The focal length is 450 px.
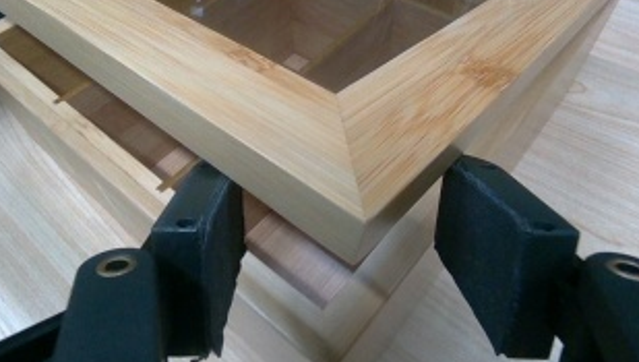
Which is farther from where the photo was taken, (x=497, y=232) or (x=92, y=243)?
(x=92, y=243)

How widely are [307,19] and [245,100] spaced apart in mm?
180

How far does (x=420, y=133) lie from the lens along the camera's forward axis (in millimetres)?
91

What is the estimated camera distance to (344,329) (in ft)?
0.39

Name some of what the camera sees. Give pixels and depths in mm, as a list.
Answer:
- lid (274, 116): 90 mm

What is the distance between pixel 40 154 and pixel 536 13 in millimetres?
266

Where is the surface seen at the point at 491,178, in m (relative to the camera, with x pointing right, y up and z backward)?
(0.033, 0.000, -0.088)

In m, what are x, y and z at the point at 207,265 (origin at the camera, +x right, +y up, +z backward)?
(-0.018, -0.014, -0.073)

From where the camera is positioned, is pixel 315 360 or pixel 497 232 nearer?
pixel 497 232

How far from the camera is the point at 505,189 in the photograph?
0.08 m

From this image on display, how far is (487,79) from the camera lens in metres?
0.11

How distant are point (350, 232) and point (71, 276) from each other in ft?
0.62

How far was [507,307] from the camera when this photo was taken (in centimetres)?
7.7

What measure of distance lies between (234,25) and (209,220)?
7.33 inches

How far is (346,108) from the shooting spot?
94 mm

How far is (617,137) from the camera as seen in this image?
0.25 meters

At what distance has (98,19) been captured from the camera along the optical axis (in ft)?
0.40
